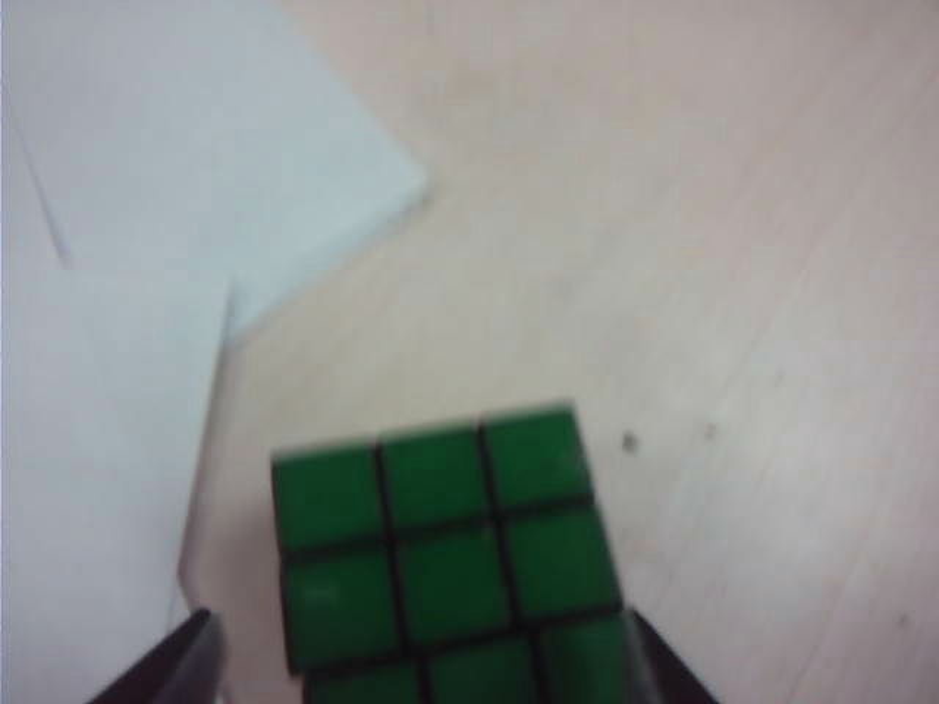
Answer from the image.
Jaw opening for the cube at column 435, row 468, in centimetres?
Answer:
About 1.7 cm
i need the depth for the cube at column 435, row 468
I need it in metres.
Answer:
About 0.119 m
